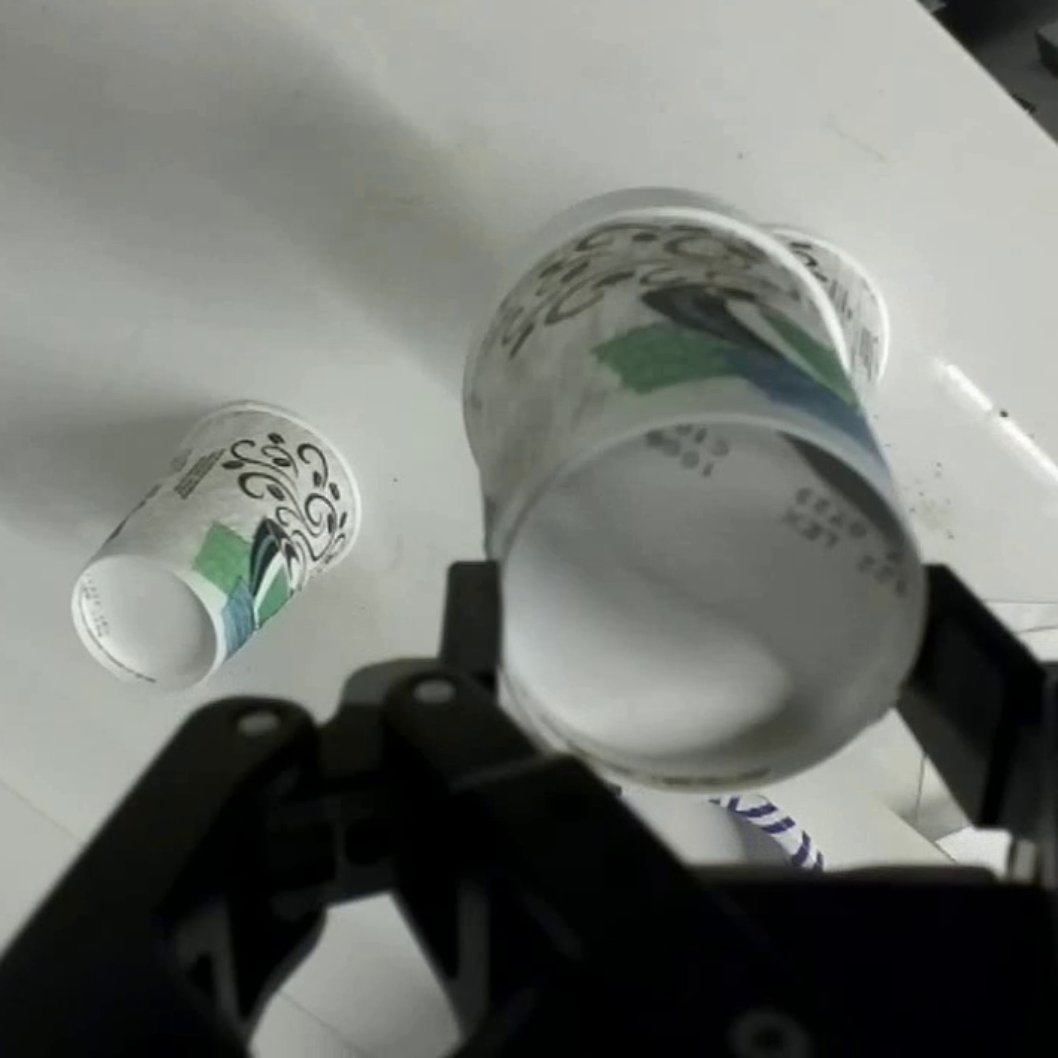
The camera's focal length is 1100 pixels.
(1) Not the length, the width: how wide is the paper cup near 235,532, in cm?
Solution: 6.7
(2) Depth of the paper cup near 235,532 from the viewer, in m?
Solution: 0.413
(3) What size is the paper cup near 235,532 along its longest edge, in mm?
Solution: 128
